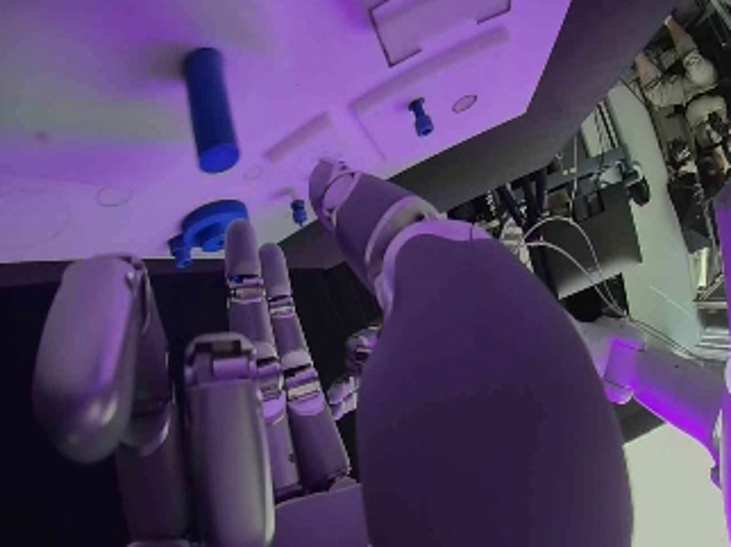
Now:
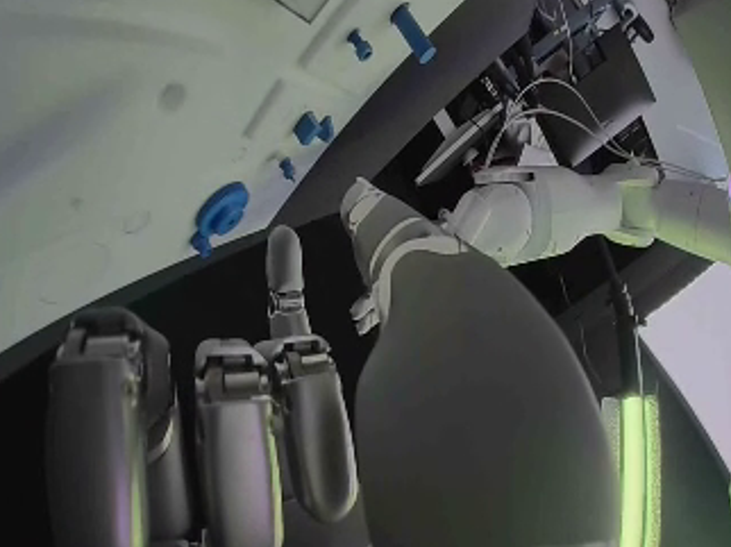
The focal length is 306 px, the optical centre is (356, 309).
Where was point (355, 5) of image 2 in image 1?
[430, 74]
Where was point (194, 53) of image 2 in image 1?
[250, 29]
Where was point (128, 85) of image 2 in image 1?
[159, 22]
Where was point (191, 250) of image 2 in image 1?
[167, 253]
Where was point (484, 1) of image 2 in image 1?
[528, 125]
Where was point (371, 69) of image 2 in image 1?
[417, 146]
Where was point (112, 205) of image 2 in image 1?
[92, 164]
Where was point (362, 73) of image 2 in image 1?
[405, 147]
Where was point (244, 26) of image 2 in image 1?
[317, 30]
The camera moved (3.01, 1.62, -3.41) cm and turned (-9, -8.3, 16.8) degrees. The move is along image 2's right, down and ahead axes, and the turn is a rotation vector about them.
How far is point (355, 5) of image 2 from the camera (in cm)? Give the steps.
Match in image 1: (430, 74)
Lens distortion: too large to triangulate
Depth ~ 17.4 cm
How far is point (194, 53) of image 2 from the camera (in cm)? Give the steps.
Match in image 1: (250, 29)
Lens distortion: too large to triangulate
Depth ~ 12.9 cm
